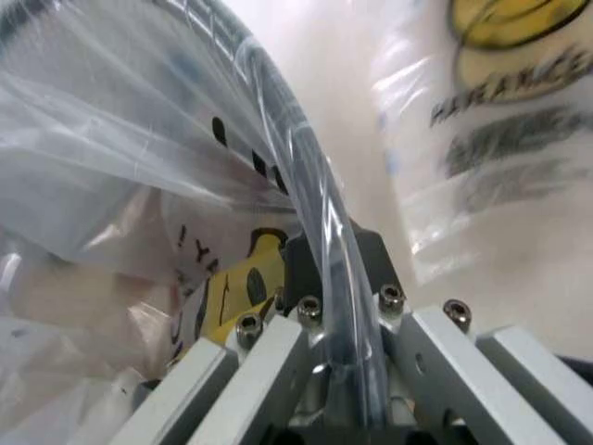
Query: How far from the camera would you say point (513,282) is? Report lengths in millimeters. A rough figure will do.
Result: ~391 mm.
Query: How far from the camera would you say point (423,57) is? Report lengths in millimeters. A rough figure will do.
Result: ~321 mm.
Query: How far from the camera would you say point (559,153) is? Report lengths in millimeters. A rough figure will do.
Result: ~301 mm.
